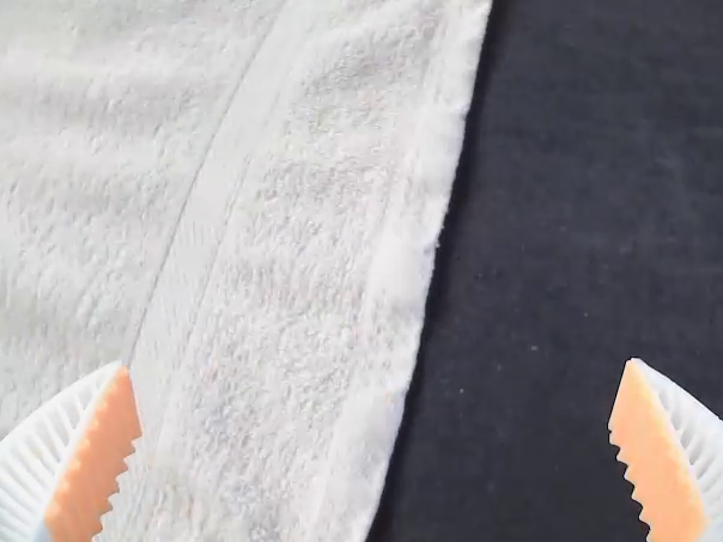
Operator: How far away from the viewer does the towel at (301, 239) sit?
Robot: About 0.21 meters
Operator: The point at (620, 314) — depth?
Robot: About 0.20 meters
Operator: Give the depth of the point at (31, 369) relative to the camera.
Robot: About 0.20 meters
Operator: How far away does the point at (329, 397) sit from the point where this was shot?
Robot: About 0.19 meters
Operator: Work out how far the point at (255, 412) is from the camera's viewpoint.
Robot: About 0.19 meters
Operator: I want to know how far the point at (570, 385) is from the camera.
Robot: About 0.19 meters
